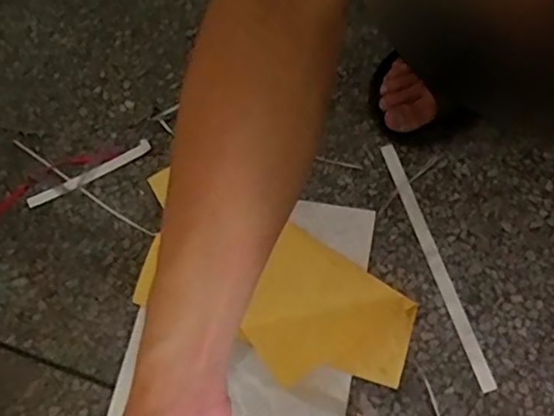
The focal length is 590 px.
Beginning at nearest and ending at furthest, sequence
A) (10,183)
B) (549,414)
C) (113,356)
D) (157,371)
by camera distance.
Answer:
(157,371)
(549,414)
(113,356)
(10,183)

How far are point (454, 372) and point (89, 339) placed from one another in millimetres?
336

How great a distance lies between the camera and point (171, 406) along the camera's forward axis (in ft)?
1.027

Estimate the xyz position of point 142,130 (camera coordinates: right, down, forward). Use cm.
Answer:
(-14.7, -8.5, 65.5)

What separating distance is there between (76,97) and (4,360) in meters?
0.297

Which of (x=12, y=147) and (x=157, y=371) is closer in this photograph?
(x=157, y=371)

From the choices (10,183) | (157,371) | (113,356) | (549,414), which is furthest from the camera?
(10,183)

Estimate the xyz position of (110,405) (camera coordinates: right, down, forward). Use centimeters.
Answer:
(-14.7, 17.5, 53.0)

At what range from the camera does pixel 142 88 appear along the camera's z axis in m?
0.681

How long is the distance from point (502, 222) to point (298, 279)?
0.686 feet

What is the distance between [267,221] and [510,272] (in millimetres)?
304

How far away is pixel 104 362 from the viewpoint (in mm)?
550

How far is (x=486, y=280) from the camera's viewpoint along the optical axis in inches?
21.41

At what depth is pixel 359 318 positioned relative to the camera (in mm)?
537

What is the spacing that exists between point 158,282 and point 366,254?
0.279m

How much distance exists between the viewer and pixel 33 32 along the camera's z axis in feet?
2.416

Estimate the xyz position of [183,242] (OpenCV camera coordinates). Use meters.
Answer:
(-0.052, 0.019, 0.333)

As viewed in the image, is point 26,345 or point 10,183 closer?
point 26,345

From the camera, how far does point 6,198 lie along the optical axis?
636mm

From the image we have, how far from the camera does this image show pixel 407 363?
0.518 metres

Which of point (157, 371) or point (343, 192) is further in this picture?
point (343, 192)

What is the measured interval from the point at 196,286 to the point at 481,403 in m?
0.304

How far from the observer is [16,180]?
64.5 cm
